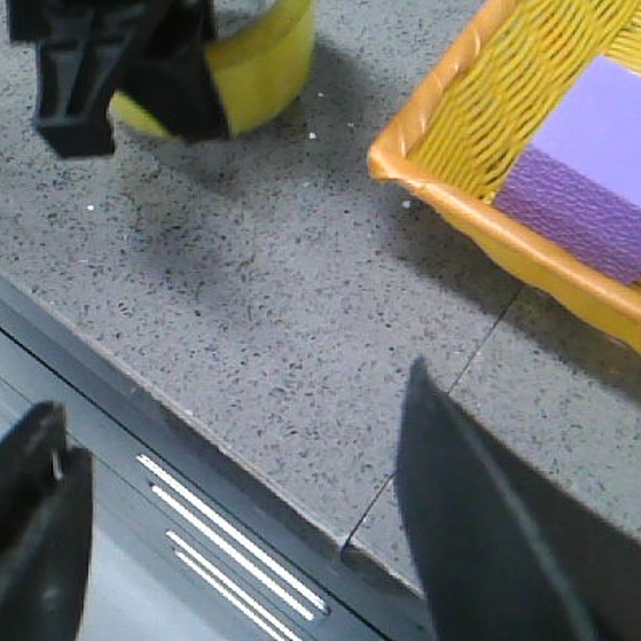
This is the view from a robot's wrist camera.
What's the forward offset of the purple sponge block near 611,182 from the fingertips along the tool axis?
About 172 mm.
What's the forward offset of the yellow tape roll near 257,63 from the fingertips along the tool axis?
About 237 mm.
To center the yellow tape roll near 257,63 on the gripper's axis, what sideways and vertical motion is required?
10 mm right, 23 mm up.
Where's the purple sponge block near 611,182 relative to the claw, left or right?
Right.
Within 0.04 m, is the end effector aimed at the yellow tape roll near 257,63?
Yes.
